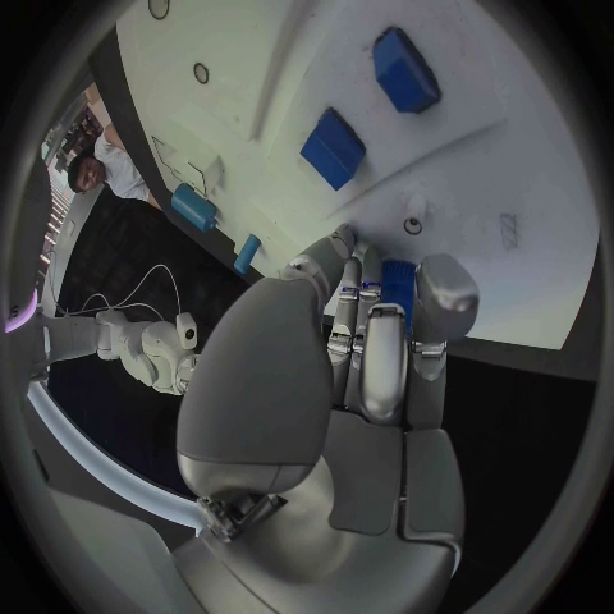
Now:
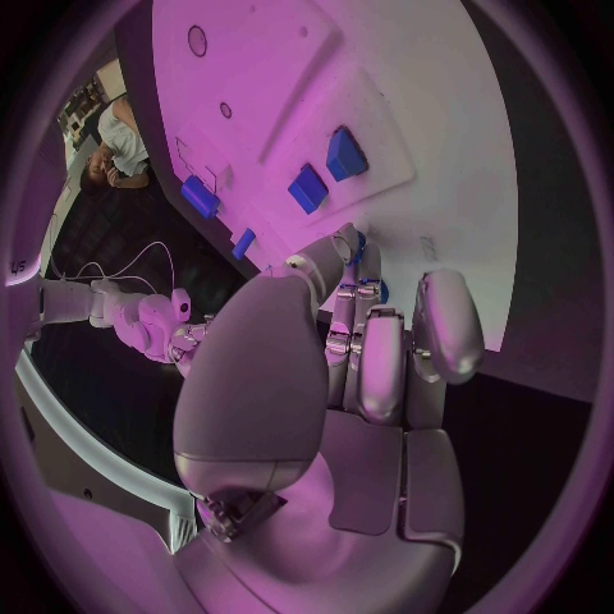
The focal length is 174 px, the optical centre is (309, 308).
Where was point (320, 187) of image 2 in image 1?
[352, 144]
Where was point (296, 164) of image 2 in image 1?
[310, 117]
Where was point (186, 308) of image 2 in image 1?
[191, 335]
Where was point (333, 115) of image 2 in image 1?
[371, 16]
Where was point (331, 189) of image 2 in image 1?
[371, 147]
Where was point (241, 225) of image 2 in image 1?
[242, 232]
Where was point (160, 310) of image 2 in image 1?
[164, 339]
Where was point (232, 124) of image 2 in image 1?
[211, 91]
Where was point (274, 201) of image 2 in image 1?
[280, 190]
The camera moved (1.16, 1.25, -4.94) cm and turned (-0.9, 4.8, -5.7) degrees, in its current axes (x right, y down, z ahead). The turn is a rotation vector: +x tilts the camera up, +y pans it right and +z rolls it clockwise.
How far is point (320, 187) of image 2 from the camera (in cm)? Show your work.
Match in image 1: (352, 144)
Lens distortion: too large to triangulate
Estimated depth ≈ 10.9 cm
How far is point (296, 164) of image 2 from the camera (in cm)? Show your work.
Match in image 1: (310, 117)
Lens distortion: too large to triangulate
Estimated depth ≈ 10.9 cm
